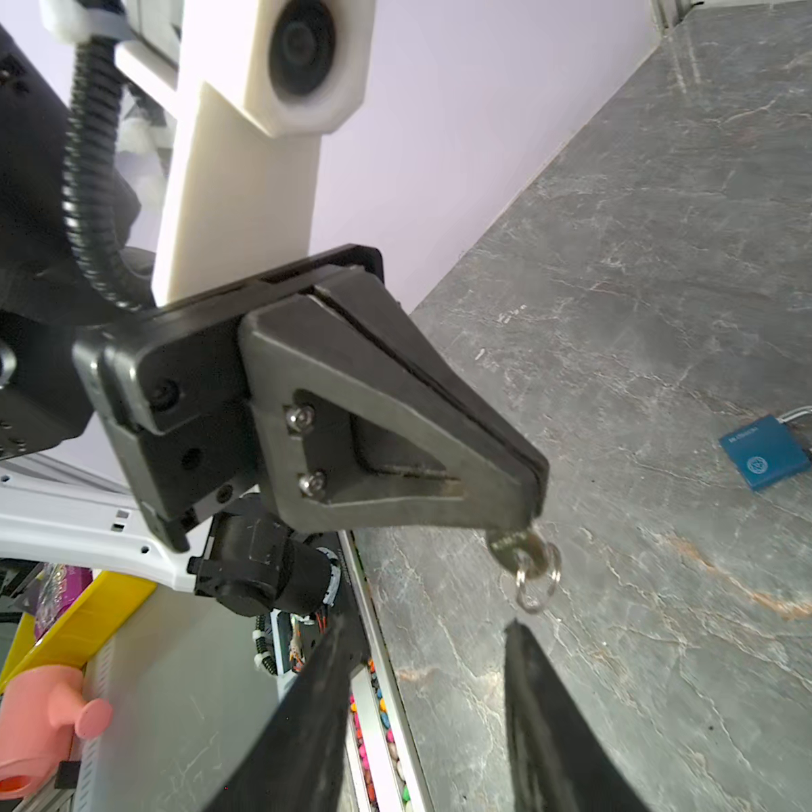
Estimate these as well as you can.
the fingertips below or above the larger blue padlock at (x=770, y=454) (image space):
below
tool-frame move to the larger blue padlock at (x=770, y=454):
right: 22.0 cm, down: 7.5 cm, forward: 17.6 cm
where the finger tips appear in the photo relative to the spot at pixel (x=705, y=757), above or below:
above
